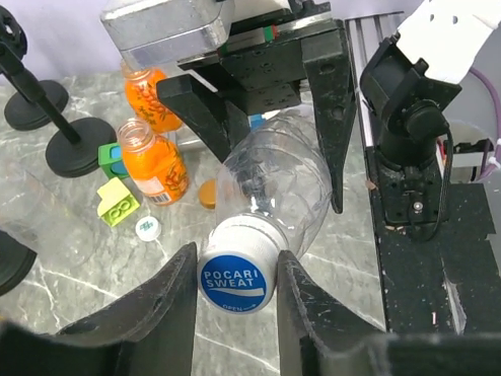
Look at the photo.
(1) If a photographer sorted just the small orange bottle at <151, 157> and the cap at <236, 265> into near and far layers, would the cap at <236, 265> go in the foreground or the background?
(A) the foreground
(B) the background
Solution: (A)
(2) Seen from the camera, which direction should I sweep my arm to get from the small orange bottle at <151, 157> over to the cap at <236, 265>: left or right?
(A) left
(B) right
Solution: (B)
(3) If one person said the small orange bottle at <151, 157> is left of the cap at <236, 265> and another said the cap at <236, 265> is left of the small orange bottle at <151, 157>, which claim would be wrong, the second claim or the first claim?
(A) the first claim
(B) the second claim
Solution: (B)
(4) If the image is read out row by row starting from the top, is the cap at <236, 265> reached after the yellow-green block at <118, 204>?
(A) yes
(B) no
Solution: (A)
